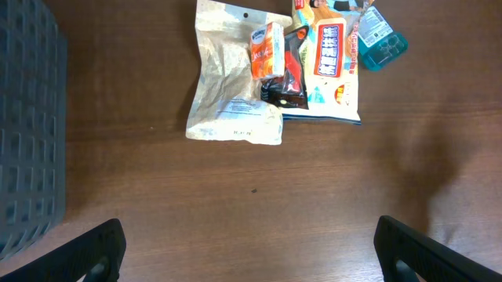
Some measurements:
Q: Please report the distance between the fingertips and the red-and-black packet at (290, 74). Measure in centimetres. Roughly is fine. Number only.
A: 33
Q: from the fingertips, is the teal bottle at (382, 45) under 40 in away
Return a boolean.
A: true
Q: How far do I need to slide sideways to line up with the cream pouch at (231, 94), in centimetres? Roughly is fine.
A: 3 left
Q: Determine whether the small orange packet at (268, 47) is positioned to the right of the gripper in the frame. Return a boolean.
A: true
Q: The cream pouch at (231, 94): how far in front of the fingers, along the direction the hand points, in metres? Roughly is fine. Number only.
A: 0.31
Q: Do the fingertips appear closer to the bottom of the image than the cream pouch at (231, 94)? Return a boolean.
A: true
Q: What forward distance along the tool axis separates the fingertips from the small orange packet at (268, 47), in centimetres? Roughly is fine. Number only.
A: 32
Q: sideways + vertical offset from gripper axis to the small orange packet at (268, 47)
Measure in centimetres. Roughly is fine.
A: 2 right, then 3 up
